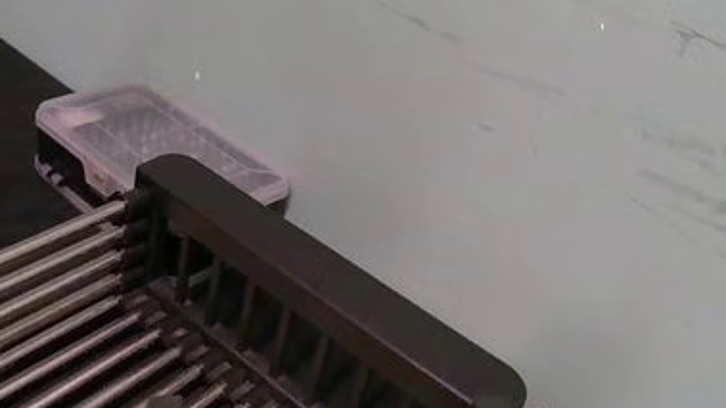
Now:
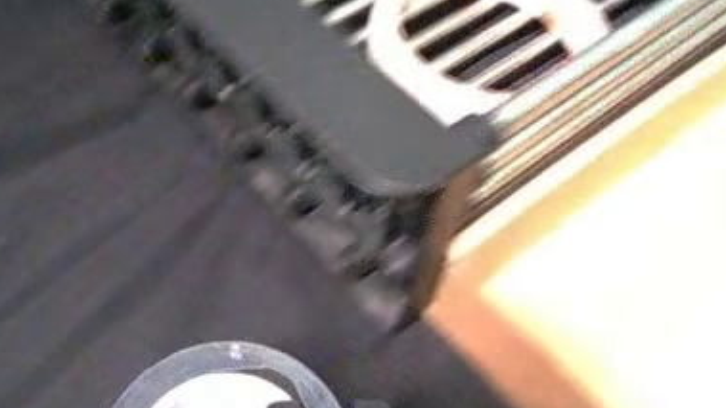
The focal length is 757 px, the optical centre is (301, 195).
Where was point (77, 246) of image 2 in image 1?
out of view
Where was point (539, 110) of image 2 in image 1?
out of view
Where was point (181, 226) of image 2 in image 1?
out of view
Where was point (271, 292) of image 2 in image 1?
out of view
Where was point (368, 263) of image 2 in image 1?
out of view
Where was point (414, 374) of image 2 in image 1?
out of view
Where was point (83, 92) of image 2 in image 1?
out of view
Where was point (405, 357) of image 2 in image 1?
out of view
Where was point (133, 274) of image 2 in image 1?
out of view
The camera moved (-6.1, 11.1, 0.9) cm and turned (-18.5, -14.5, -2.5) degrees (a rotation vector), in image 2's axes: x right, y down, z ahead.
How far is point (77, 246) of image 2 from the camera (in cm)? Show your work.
Same point in image 1: out of view, so can't triangulate
Estimated depth ≈ 26.5 cm
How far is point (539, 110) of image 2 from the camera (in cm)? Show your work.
Same point in image 1: out of view, so can't triangulate
Estimated depth ≈ 21.1 cm
